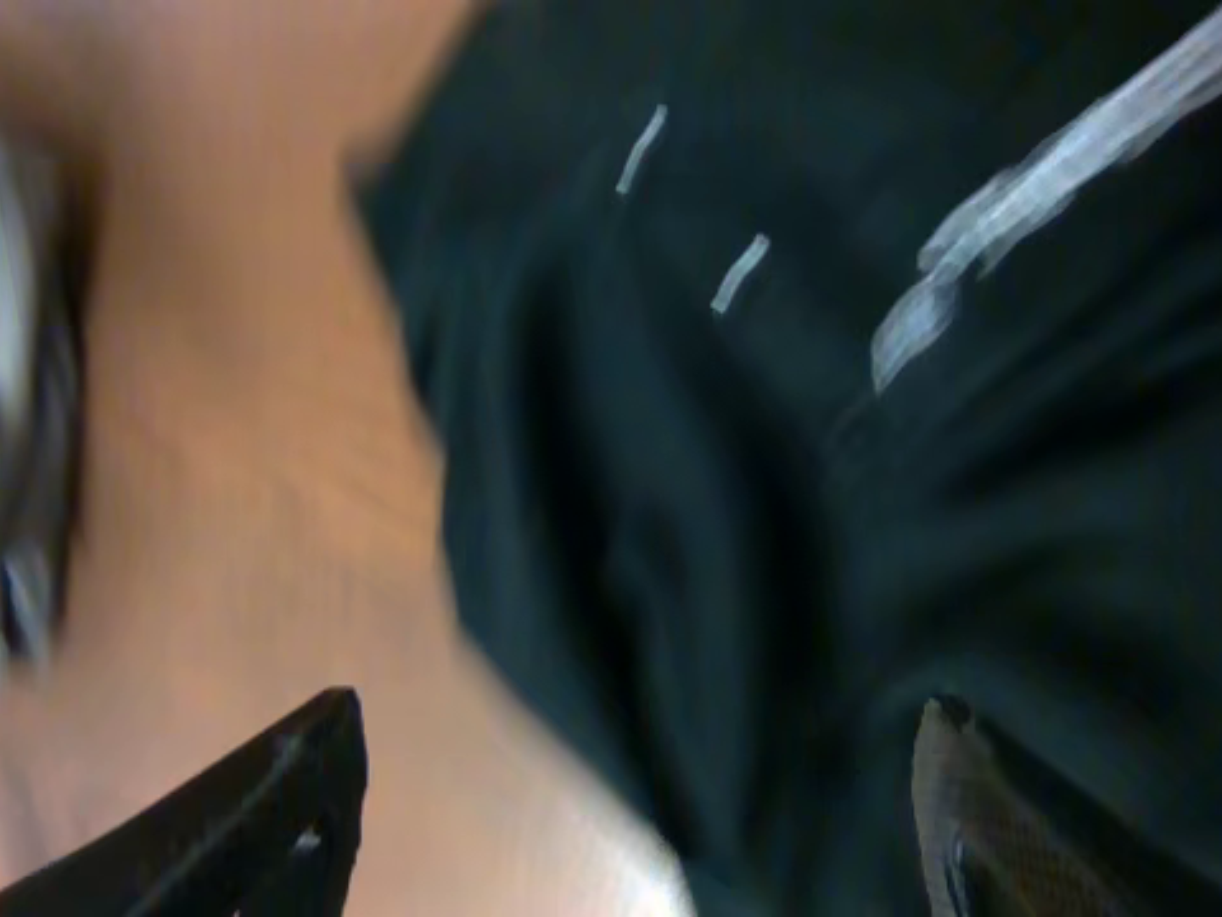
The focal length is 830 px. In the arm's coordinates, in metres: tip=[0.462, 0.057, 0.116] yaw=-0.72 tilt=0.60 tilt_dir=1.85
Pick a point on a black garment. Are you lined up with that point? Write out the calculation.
Black garment: pixel (1111, 536)
Going straight down, the gripper lands at: (898, 547)
Gap right in the image ≈ 0.046 m
Gap up in the image ≈ 0.008 m
Image right, in the arm's axes = (cos(yaw), sin(yaw)) = (cos(-0.72), sin(-0.72)) = (0.752, -0.659)
Image up, in the arm's axes = (-sin(yaw), cos(yaw)) = (0.659, 0.752)
Move = gap right × image right + gap up × image up = 0.046 × (0.752, -0.659) + 0.008 × (0.659, 0.752) = (0.040, -0.024) m
Target = tip + move = (0.462, 0.057) + (0.040, -0.024) = (0.502, 0.033) m
Length of the move = √(0.040² + (-0.024)²) = 0.047 m
Lined up (within 0.02 m)? 0.047 ≥ 0.02, so no
